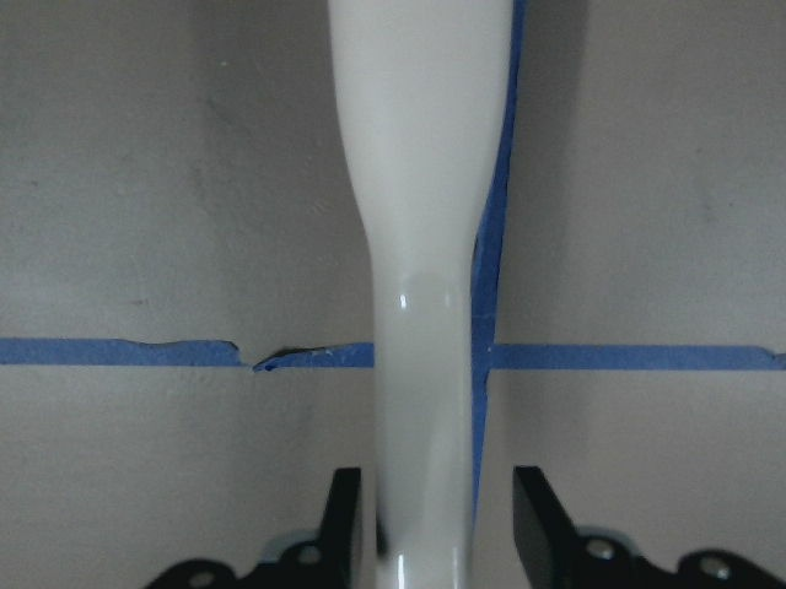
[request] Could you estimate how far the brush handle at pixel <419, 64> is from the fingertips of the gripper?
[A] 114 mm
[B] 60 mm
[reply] A
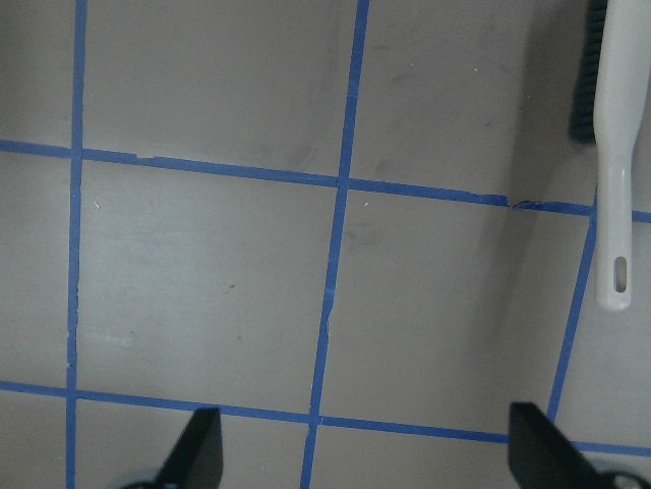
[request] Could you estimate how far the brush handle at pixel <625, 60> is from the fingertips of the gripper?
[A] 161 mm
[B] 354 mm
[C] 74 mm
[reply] B
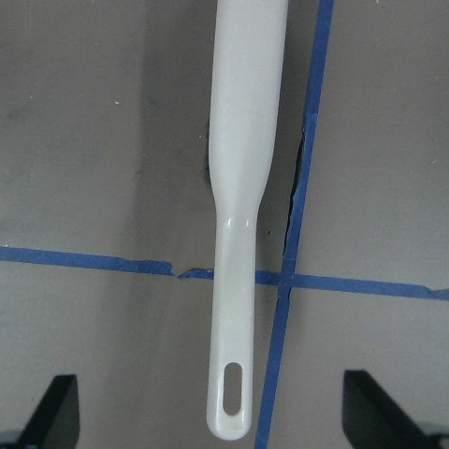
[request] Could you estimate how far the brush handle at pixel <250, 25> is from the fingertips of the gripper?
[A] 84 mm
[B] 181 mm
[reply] B
